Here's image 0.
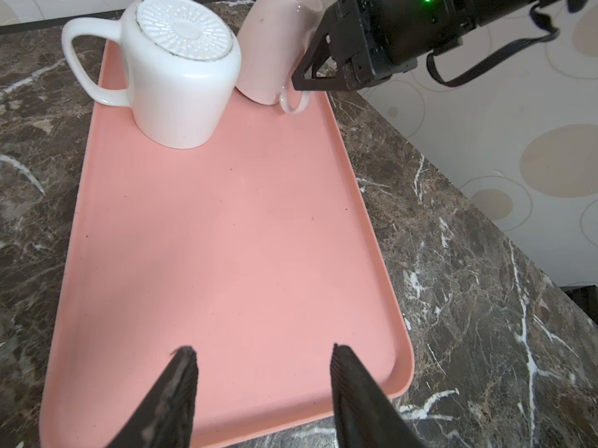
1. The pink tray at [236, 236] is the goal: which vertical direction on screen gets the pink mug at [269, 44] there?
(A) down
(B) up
A
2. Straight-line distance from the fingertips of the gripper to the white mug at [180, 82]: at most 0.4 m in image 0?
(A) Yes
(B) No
A
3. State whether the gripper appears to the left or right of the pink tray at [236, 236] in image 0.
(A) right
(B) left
A
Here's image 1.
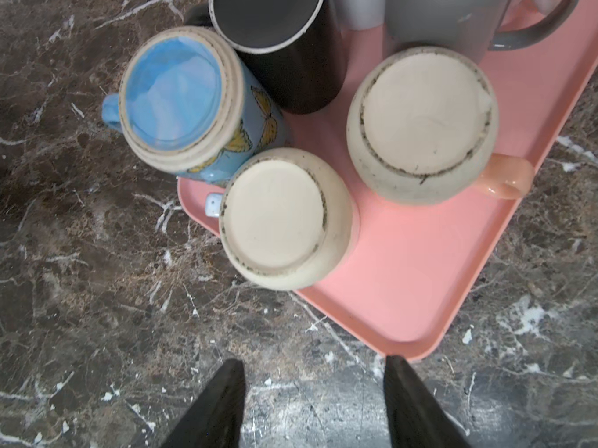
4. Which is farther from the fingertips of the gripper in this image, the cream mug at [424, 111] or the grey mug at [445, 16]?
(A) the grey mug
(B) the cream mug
A
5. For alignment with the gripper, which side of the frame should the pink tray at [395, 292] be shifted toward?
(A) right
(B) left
B
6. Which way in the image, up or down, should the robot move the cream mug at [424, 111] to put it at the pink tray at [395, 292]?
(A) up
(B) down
B
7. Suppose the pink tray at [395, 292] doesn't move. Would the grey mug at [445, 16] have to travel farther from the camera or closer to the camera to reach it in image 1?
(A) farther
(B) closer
A
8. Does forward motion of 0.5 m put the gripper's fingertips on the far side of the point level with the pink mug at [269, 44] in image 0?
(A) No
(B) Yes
B
